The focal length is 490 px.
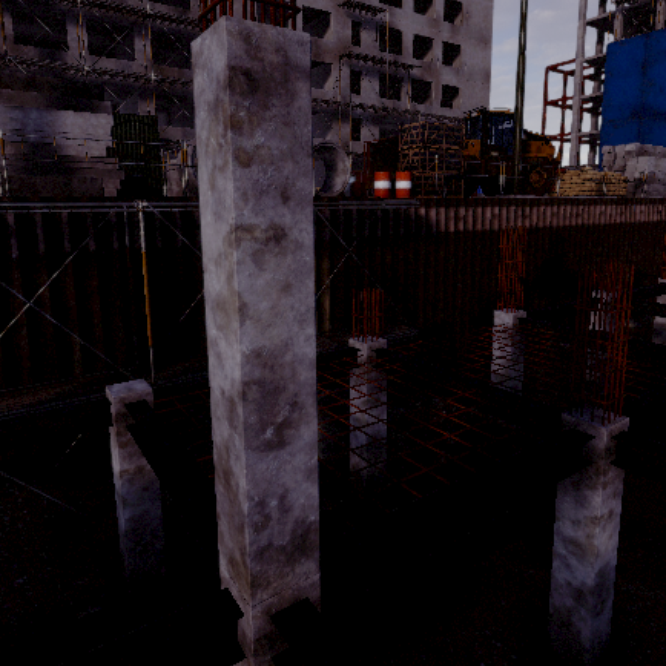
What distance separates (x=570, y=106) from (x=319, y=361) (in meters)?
63.4

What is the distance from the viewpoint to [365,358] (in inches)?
416

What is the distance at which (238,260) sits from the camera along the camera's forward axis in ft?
10.3

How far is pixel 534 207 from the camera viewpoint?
20149 millimetres

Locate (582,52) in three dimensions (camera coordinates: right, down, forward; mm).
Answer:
(27757, -31257, 52030)

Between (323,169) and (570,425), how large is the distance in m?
40.5

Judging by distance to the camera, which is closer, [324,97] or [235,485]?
[235,485]

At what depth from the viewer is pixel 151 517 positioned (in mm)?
8559

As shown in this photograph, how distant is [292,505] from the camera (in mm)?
3802

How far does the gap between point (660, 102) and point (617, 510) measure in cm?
5315

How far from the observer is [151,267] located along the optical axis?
12.1m

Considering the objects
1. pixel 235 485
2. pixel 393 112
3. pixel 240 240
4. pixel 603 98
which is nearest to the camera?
pixel 240 240

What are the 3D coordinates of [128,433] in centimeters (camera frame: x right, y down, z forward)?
(-328, 157, 803)

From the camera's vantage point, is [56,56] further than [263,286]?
Yes

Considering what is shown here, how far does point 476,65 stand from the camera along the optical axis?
48813 millimetres

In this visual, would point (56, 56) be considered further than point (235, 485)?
Yes

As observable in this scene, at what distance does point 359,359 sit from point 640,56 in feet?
176

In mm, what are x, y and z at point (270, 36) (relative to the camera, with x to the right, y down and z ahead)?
(-393, -1884, 2944)

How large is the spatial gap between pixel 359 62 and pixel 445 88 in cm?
1398

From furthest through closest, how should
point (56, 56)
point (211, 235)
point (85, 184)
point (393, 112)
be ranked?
point (393, 112), point (56, 56), point (85, 184), point (211, 235)

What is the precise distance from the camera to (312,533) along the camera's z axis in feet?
13.0

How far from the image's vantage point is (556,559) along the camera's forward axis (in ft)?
24.6

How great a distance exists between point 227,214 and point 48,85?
14.0 m
